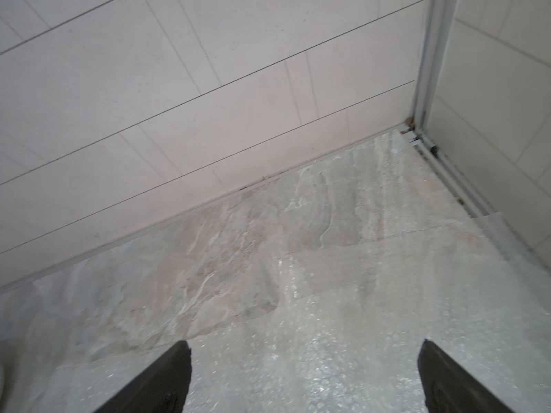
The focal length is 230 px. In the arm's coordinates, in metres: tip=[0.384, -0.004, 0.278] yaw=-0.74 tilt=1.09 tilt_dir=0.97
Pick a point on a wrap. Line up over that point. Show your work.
Wrap: at (338, 357)
Spot straight below the gripper: (357, 373)
Offset right in the picture ≈ -0.023 m
Offset up in the picture ≈ 0.017 m
Picture right, in the arm's axes = (cos(yaw), sin(yaw)) = (cos(-0.74), sin(-0.74)) = (0.738, -0.674)
Picture up, in the arm's axes = (-sin(yaw), cos(yaw)) = (0.674, 0.738)
Move = offset right · picture right + offset up · picture up = -0.023 · (0.738, -0.674) + 0.017 · (0.674, 0.738) = (-0.006, 0.028) m
New position = tip + move = (0.384, -0.004) + (-0.006, 0.028) = (0.378, 0.024) m
Length of the move = √((-0.006)² + 0.028²) = 0.029 m
Lined up before the move (within 0.02 m)? 0.029 ≥ 0.02, so no
